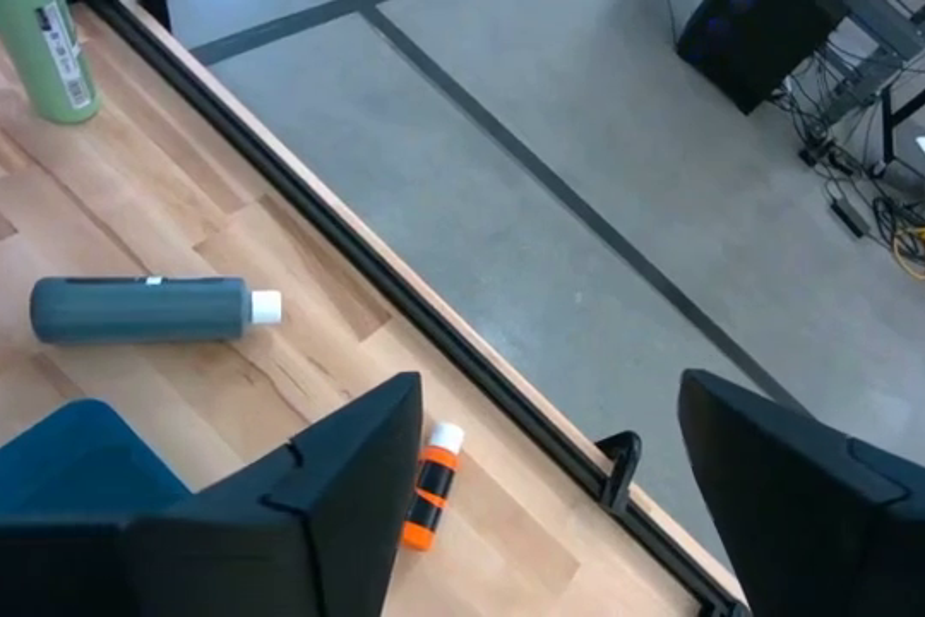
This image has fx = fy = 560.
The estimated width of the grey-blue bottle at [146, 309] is 49 millimeters.
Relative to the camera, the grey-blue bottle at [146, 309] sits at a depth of 409 millimeters.
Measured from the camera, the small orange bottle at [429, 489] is 441 millimeters away.
